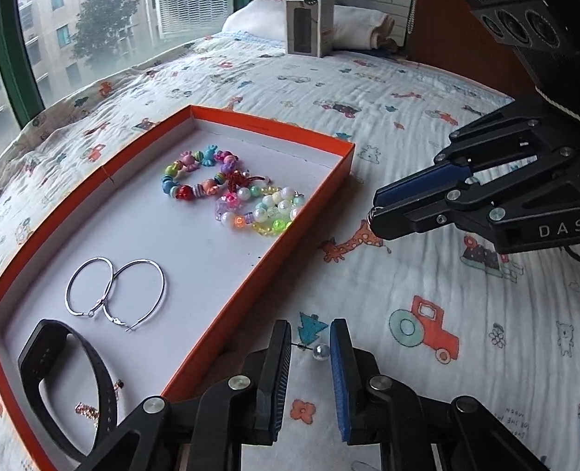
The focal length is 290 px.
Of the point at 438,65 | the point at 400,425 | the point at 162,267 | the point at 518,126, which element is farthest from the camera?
the point at 438,65

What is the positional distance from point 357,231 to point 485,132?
11.2cm

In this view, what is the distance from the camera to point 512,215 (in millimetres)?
83

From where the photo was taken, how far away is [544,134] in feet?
0.312

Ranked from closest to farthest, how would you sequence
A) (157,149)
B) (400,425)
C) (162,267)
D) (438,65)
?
(400,425) < (162,267) < (157,149) < (438,65)

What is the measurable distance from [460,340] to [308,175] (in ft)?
0.557

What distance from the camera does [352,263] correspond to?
0.585 ft

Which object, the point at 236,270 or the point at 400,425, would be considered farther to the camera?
the point at 236,270

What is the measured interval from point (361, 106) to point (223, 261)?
0.864ft

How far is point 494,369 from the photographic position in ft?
0.400

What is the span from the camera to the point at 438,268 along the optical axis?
171 millimetres

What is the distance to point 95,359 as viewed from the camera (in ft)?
0.400

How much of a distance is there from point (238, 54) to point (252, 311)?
0.542 metres

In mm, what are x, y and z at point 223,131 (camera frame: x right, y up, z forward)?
(-71, 109, 278)

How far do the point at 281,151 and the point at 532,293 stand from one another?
9.60 inches

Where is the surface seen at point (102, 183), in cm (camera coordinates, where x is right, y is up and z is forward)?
(-17.7, 5.1, 22.2)

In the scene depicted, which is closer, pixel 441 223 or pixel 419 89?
pixel 441 223

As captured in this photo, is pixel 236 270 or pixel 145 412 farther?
pixel 236 270

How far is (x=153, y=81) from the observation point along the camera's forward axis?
1.385ft

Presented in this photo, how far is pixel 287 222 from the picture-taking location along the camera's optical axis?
0.629 ft

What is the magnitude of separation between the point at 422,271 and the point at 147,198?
225 mm

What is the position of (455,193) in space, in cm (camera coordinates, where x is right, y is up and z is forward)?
(7.6, 2.1, 11.5)

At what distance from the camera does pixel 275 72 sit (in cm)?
41.8
